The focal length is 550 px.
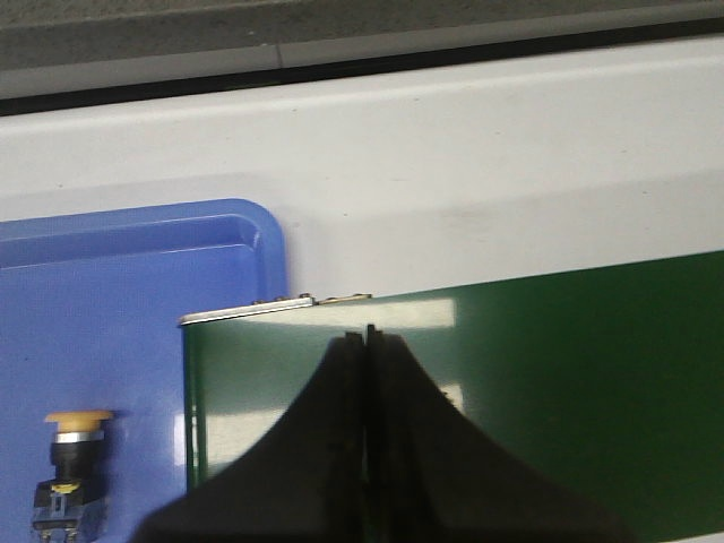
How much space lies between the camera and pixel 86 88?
0.425 meters

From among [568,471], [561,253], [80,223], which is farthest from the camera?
[561,253]

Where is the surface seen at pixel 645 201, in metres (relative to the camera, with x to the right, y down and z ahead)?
(0.209, -0.033, 0.414)

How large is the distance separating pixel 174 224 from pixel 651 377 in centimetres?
30.6

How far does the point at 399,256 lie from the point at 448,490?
33.8 cm

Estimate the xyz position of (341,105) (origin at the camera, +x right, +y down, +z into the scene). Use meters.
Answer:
(-0.017, -0.111, 0.437)

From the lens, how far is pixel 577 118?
432 millimetres

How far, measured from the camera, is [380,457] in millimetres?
90

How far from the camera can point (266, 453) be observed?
0.072 meters

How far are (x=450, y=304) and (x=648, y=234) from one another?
18.3cm

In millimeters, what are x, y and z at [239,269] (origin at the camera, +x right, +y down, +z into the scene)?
(-87, 16, 391)

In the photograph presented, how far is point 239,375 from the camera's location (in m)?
0.310

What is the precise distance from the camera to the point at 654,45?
452 mm

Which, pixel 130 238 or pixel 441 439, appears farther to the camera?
pixel 130 238

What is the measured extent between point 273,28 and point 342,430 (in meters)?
0.344

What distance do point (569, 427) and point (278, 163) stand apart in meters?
0.266

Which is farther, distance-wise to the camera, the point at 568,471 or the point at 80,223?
the point at 80,223

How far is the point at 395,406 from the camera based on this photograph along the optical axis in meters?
0.085

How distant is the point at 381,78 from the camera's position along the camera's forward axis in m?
0.442

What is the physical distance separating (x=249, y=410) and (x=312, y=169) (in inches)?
7.46

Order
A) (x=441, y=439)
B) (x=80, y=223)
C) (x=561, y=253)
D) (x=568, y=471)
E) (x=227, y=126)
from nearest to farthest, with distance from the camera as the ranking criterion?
1. (x=441, y=439)
2. (x=568, y=471)
3. (x=80, y=223)
4. (x=561, y=253)
5. (x=227, y=126)

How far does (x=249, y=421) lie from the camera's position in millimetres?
304

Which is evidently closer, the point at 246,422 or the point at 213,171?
the point at 246,422
